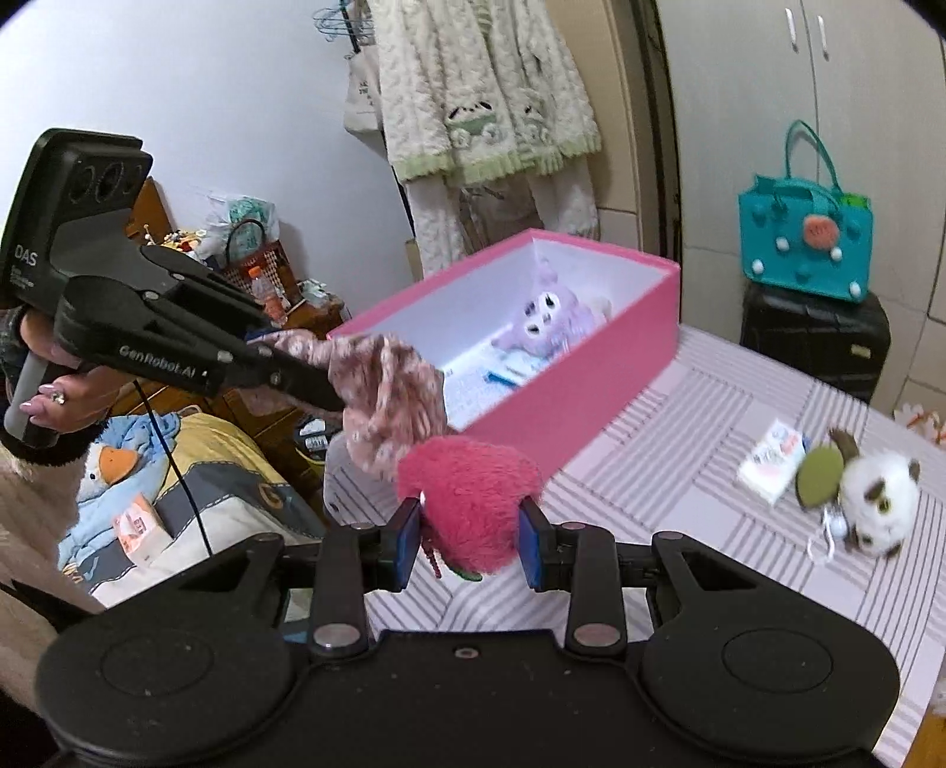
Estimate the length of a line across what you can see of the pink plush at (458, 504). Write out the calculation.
Actual span ≈ 4.0 cm
Endpoints: (440, 552), (483, 443)
Span in the image = sqrt((483 - 440)^2 + (552 - 443)^2) = 117 px
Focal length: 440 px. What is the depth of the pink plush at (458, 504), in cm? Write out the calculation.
Depth = focal length * actual span / span in the image = 440 * 4.0 / 117 = 15.0 cm
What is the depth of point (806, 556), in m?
0.24
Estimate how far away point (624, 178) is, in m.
1.07
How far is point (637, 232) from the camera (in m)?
1.16
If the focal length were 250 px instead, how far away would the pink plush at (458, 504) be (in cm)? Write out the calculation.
Depth = focal length * actual span / span in the image = 250 * 4.0 / 117 = 8.5 cm
